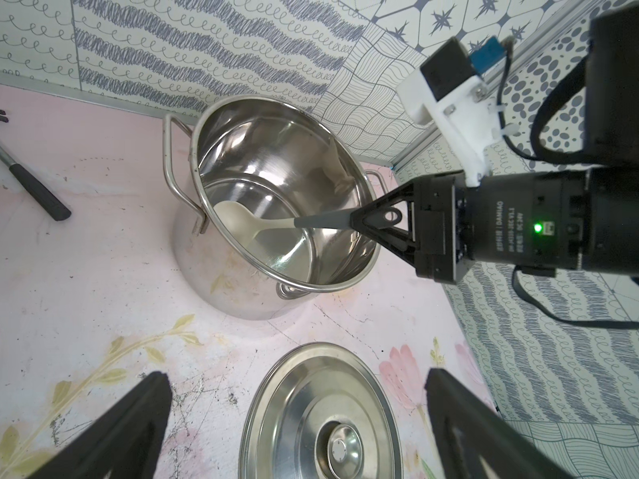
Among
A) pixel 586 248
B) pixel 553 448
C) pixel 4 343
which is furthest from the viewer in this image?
pixel 553 448

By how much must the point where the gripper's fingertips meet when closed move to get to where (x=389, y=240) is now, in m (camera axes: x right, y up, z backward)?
(0.066, 0.048, -0.137)

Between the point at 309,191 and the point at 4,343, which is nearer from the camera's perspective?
the point at 4,343

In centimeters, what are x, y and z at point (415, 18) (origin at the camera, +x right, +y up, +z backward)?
(17.2, 37.4, -49.3)

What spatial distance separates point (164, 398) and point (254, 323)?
31.5 cm

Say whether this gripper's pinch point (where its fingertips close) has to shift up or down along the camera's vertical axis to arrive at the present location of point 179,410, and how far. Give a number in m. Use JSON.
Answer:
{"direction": "down", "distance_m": 0.136}

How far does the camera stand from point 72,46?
1.141 ft

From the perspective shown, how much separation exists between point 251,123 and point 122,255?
0.243m

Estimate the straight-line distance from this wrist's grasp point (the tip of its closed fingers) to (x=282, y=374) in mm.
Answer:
324

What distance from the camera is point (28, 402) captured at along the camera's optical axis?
0.235 meters

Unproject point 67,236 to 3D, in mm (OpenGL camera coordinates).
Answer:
(-308, 3, -302)

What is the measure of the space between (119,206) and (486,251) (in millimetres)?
424

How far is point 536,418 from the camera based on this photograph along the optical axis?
0.648 metres

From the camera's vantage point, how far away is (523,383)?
66.4 cm

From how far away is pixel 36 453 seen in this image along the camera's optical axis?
0.227 metres

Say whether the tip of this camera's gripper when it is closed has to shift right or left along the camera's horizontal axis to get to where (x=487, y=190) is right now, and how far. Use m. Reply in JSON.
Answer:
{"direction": "right", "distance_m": 0.115}

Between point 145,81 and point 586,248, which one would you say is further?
point 145,81

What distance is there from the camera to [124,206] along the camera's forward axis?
35.4 centimetres

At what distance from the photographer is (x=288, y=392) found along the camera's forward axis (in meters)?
0.378

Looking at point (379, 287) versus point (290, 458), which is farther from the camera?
point (379, 287)

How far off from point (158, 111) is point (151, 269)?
294 millimetres

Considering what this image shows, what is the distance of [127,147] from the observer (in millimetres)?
391

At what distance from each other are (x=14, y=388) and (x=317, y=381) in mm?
339

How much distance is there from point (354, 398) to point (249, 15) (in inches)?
22.47

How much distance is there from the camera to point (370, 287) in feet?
1.866

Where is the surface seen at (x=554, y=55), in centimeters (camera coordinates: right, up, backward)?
(50.2, 37.0, -61.2)

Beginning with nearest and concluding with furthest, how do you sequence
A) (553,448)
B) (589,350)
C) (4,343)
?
(4,343) → (589,350) → (553,448)
